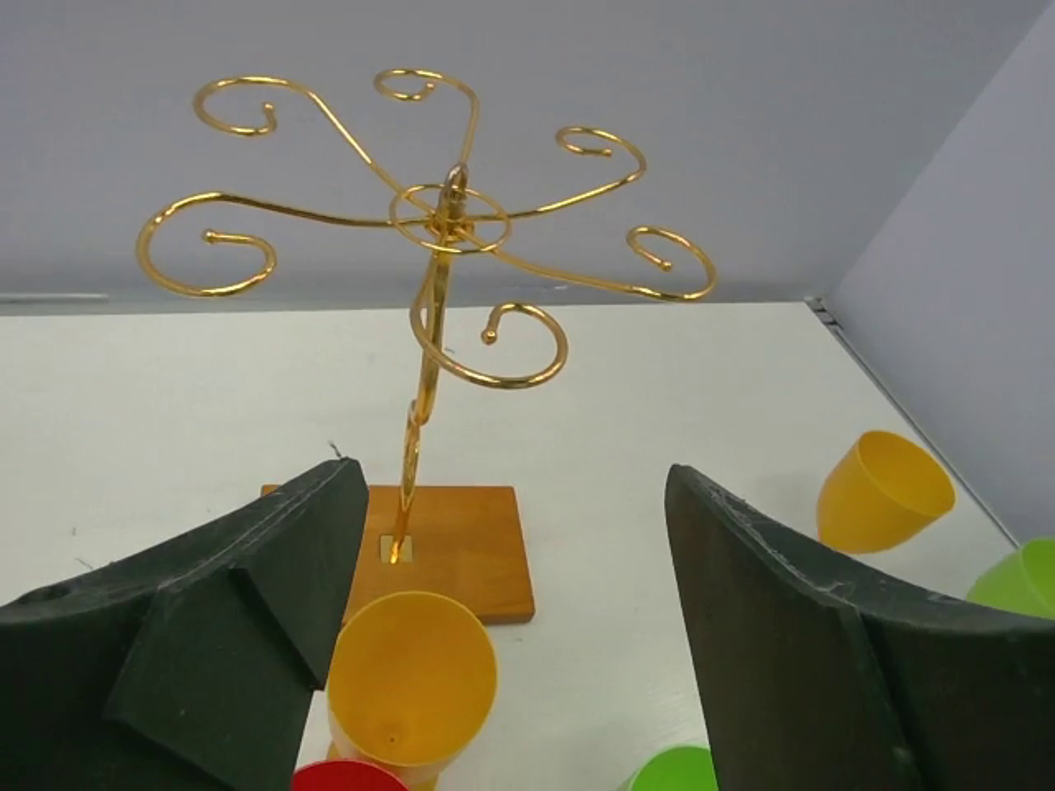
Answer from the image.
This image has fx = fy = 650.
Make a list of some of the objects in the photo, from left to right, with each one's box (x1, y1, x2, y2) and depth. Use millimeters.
1. gold metal mug rack: [137, 69, 717, 564]; 297 mm
2. yellow plastic cup: [326, 592, 498, 788]; 343 mm
3. yellow plastic cup: [818, 432, 956, 554]; 542 mm

